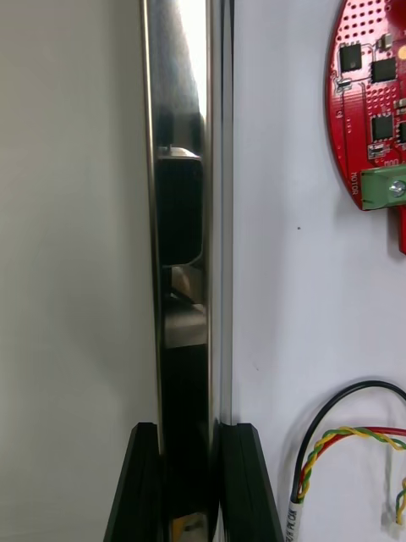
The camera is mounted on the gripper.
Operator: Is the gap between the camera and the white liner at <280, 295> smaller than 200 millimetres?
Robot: Yep
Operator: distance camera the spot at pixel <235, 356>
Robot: Around 111 millimetres
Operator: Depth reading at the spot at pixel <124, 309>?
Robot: Around 104 millimetres
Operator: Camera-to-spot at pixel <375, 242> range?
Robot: Around 104 millimetres
